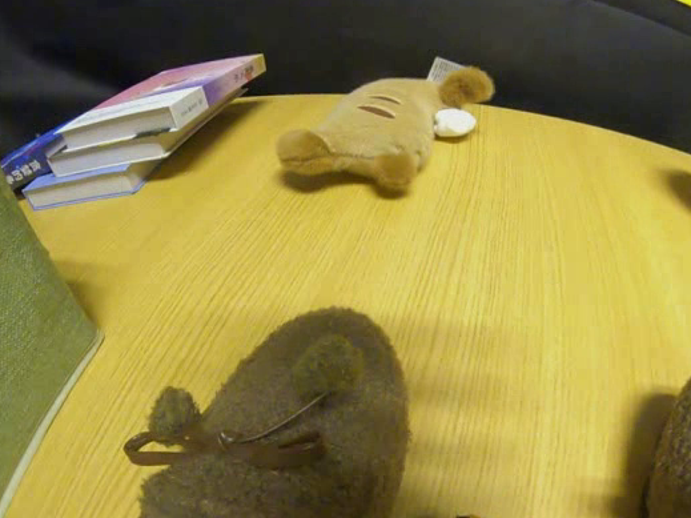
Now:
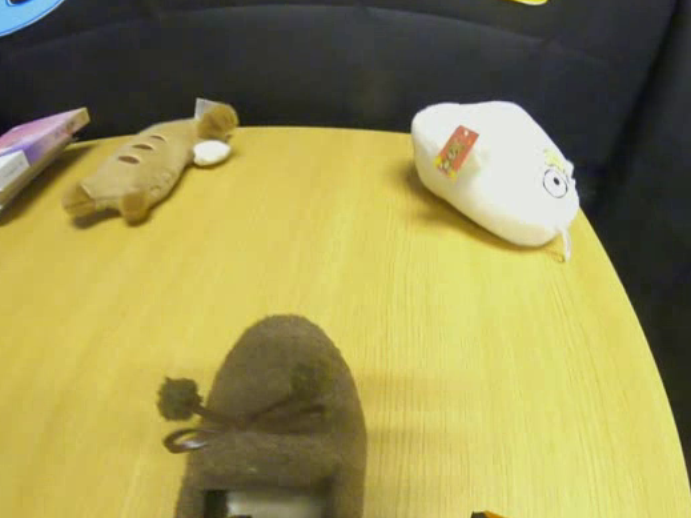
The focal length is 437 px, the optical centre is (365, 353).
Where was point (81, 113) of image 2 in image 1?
[258, 60]
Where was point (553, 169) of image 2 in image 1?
out of view
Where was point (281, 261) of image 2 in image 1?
[616, 275]
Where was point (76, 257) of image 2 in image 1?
[310, 231]
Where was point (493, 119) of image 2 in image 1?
out of view
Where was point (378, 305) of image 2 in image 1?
out of view
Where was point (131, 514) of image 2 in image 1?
out of view
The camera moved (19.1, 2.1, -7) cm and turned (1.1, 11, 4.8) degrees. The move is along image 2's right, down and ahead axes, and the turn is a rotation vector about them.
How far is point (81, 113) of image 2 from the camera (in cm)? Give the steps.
In image 1: (258, 60)
Lens distortion: too large to triangulate
Depth by eye ≈ 47.8 cm
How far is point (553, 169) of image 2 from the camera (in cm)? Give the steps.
In image 1: out of view, so can't triangulate
Depth by eye ≈ 33.4 cm
